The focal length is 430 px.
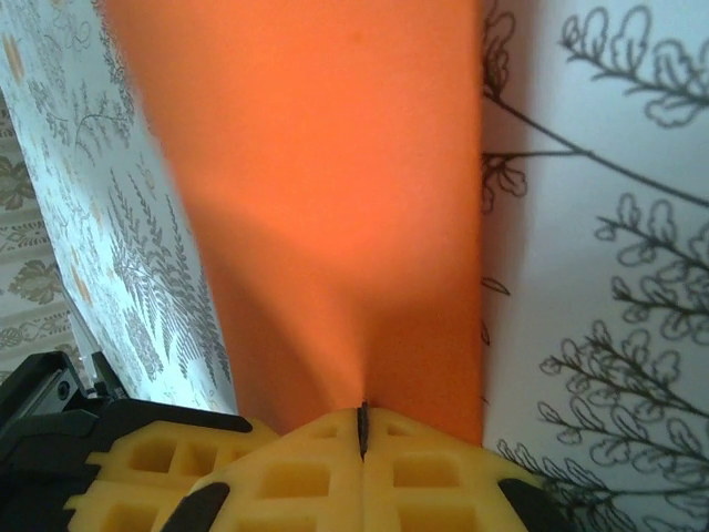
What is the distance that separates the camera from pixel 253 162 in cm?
9.4

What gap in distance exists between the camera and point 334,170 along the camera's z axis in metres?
0.075

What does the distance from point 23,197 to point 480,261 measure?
2.197 ft

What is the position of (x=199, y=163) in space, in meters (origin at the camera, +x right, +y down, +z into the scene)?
(-0.042, -0.027, 0.114)

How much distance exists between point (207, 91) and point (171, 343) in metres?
0.151

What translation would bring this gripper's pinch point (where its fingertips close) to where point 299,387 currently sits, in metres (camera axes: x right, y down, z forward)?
(-0.017, -0.003, 0.024)

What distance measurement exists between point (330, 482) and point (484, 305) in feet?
0.115

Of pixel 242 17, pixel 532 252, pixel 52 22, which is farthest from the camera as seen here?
pixel 52 22

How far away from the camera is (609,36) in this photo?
0.042 metres

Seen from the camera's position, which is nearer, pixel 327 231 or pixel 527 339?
pixel 527 339

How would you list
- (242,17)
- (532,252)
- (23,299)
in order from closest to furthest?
(532,252) → (242,17) → (23,299)

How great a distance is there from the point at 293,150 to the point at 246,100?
1.6cm

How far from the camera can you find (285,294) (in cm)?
10.6

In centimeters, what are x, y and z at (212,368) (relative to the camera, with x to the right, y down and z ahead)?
(-5.9, 4.1, 17.3)

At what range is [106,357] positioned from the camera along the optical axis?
1.410 feet

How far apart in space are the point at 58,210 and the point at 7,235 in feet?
0.800

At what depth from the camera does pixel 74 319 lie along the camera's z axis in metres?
0.585

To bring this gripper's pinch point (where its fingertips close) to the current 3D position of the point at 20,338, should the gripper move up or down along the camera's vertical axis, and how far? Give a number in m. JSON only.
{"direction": "down", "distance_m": 0.068}

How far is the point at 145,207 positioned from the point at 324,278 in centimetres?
12.3

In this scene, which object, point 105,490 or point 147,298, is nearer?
point 105,490

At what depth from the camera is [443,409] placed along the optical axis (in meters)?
0.076

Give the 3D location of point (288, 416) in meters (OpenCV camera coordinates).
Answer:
(-0.021, 0.045, 0.128)

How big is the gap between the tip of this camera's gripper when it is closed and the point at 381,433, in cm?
1.7

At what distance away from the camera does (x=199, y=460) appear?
11.4 cm

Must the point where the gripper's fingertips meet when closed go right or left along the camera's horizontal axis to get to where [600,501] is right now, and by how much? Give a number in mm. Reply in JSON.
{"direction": "right", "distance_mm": 32}

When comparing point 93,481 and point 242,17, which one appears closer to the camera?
point 242,17

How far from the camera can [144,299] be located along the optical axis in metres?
0.228
